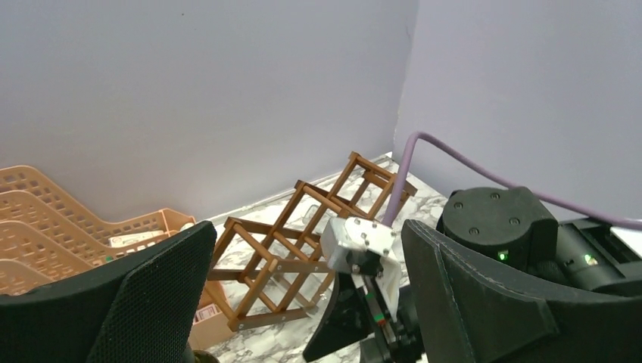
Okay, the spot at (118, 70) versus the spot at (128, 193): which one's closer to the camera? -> the spot at (118, 70)
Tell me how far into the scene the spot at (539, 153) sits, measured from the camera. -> 75.7 cm
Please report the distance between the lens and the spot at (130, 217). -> 74.6 cm
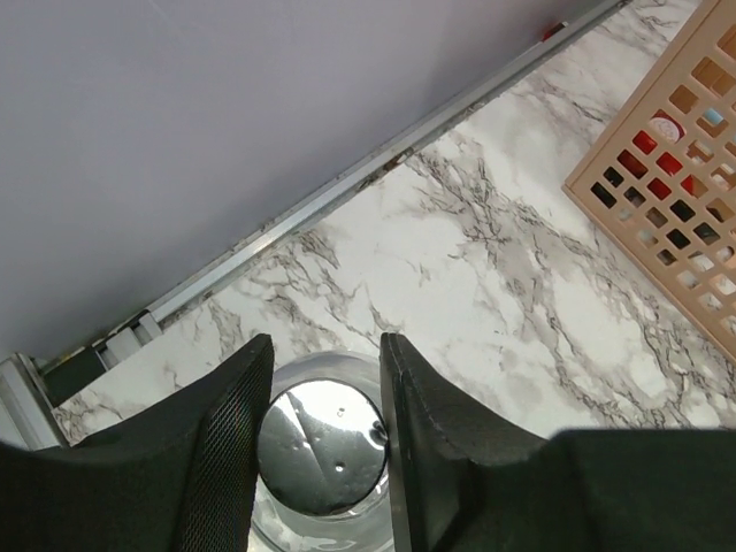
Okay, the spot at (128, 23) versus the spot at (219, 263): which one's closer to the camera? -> the spot at (128, 23)
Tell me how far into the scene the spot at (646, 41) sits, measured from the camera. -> 47.8 cm
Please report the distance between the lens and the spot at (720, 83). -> 27.4 cm
